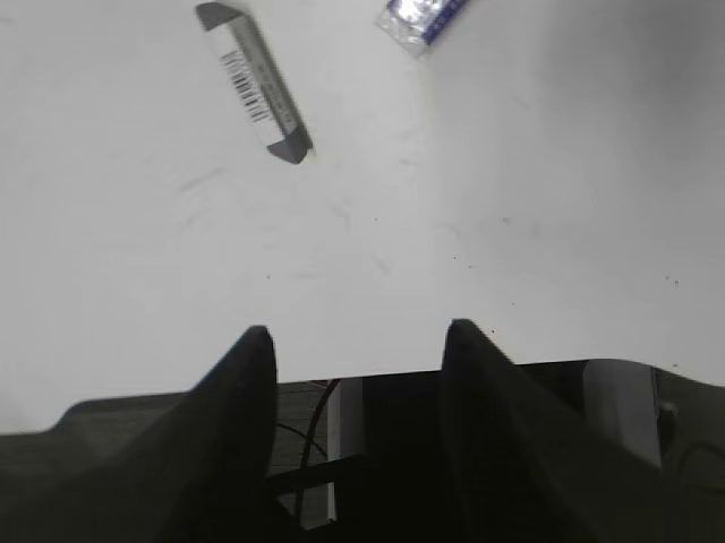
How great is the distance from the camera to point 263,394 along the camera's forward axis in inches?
4.22

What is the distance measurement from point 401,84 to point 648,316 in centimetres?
14.1

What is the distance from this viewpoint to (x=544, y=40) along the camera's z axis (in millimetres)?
190

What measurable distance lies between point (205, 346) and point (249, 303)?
1.70 inches

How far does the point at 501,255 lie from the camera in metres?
0.23

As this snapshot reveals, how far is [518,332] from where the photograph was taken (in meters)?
0.25

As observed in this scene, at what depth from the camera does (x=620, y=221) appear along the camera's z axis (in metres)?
0.22

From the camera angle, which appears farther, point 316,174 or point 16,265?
point 16,265

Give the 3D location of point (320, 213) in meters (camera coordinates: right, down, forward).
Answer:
(-0.020, -0.016, 0.240)

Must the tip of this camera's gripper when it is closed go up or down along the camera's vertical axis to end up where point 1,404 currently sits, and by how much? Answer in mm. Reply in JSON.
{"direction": "down", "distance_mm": 72}

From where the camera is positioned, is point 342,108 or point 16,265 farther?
point 16,265

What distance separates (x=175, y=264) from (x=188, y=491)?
0.22 metres

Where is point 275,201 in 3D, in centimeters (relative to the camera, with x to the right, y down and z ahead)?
(-3.9, -2.1, 24.1)

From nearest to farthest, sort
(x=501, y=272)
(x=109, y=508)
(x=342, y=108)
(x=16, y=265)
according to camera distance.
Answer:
1. (x=109, y=508)
2. (x=342, y=108)
3. (x=501, y=272)
4. (x=16, y=265)

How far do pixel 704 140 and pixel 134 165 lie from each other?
225mm

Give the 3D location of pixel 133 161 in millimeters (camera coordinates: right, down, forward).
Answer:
(-102, -39, 245)

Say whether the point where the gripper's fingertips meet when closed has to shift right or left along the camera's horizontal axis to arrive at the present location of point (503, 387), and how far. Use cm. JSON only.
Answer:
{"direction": "right", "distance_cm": 2.3}

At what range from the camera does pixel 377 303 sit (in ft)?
0.85

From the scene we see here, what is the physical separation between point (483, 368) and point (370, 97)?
0.14m

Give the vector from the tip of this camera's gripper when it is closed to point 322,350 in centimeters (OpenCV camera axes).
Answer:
(-2.1, 2.5, 15.9)

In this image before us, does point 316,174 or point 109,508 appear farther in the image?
point 316,174

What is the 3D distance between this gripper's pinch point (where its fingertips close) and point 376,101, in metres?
0.12

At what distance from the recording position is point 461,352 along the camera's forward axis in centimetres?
10.3

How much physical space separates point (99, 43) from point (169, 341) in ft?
0.49

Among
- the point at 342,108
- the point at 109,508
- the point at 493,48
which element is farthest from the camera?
the point at 342,108

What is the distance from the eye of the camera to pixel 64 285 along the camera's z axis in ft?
0.95

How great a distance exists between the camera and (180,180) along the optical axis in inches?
9.64
